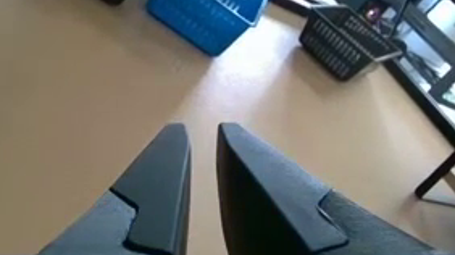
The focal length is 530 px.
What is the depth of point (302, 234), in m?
0.065
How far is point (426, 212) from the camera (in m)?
0.525
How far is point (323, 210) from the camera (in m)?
0.070
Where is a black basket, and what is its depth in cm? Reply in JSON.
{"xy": [341, 39], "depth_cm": 69.0}
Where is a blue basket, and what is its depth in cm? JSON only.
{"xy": [208, 0], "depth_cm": 50.9}
